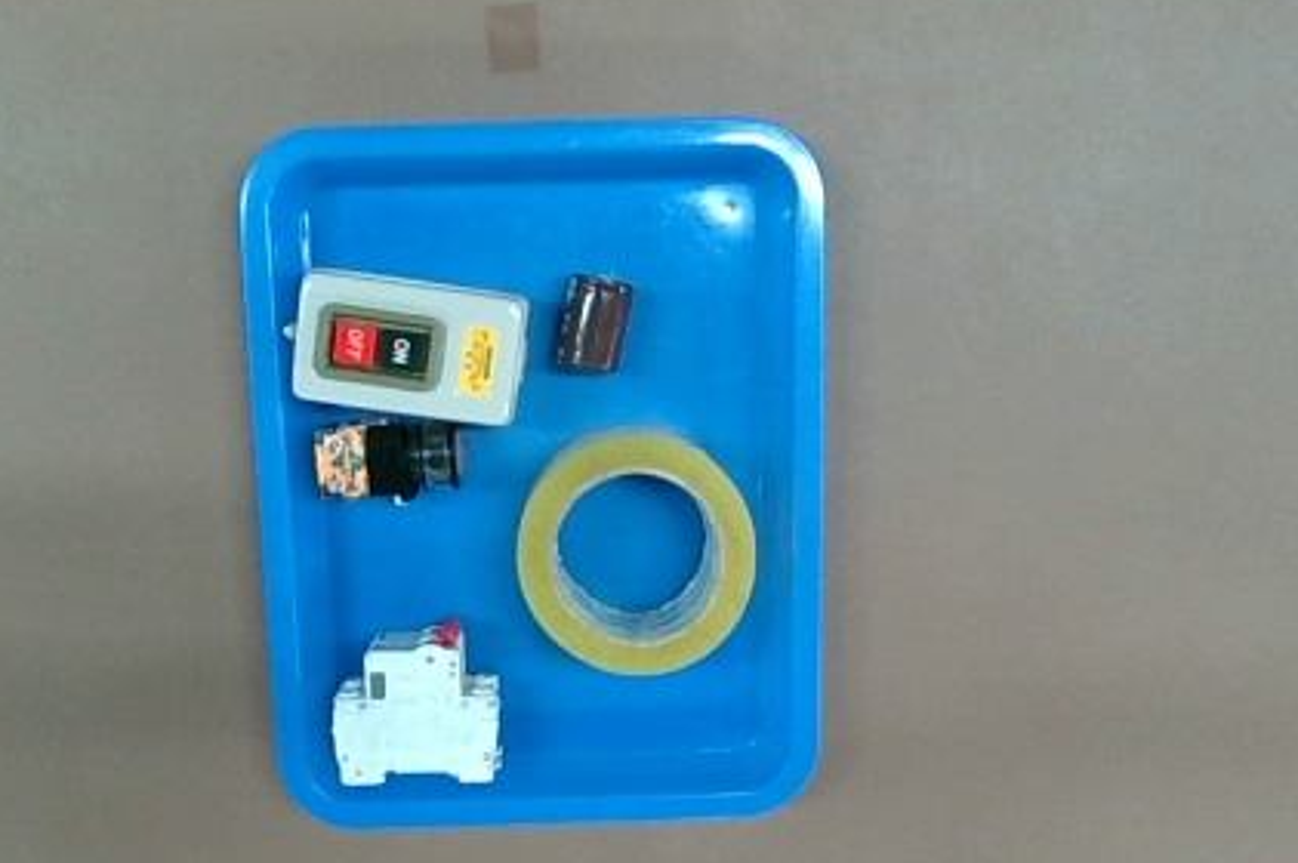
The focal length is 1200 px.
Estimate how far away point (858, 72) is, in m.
0.55
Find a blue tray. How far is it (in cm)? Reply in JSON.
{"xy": [692, 208], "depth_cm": 56.1}
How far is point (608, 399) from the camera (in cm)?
57.9
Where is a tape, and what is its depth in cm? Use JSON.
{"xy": [658, 639], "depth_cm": 55.5}
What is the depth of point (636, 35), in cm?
54.7
